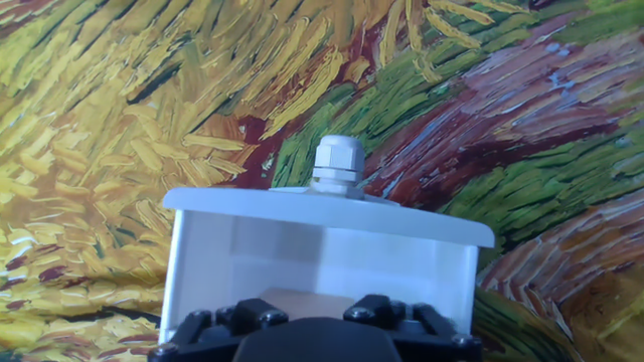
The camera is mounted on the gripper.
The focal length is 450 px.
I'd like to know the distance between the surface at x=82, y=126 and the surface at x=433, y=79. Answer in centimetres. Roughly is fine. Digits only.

33

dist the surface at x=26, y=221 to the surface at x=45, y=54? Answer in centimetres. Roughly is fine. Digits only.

16

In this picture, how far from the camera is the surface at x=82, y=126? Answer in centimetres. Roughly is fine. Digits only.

43

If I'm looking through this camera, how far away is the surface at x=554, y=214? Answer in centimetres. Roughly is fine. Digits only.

39

